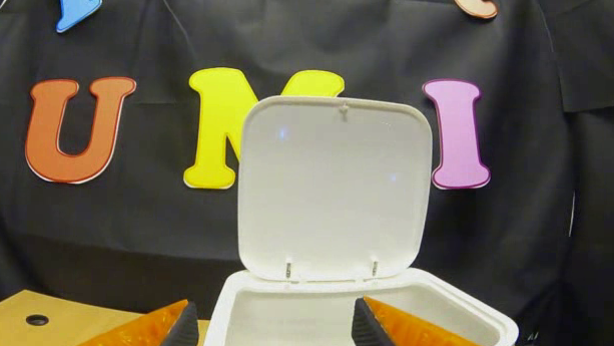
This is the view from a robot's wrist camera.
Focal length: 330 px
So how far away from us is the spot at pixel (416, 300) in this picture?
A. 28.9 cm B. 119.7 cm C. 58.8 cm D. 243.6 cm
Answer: A. 28.9 cm
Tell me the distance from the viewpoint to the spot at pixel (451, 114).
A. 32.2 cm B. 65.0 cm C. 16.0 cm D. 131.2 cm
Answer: B. 65.0 cm
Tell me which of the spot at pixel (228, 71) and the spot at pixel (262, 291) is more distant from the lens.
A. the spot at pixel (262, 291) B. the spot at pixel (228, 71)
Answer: B. the spot at pixel (228, 71)
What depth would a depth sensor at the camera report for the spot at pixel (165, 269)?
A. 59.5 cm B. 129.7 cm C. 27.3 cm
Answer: A. 59.5 cm
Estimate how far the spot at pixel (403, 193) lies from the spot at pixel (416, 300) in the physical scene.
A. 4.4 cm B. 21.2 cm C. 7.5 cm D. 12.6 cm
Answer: D. 12.6 cm
